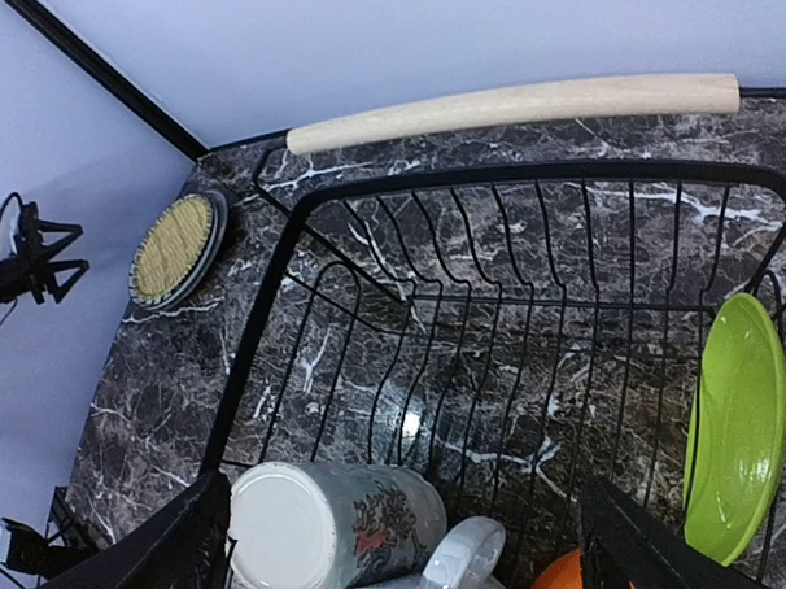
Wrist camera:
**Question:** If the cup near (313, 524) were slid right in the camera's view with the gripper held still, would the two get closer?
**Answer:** yes

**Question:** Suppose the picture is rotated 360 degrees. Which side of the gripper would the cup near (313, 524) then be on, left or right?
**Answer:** left

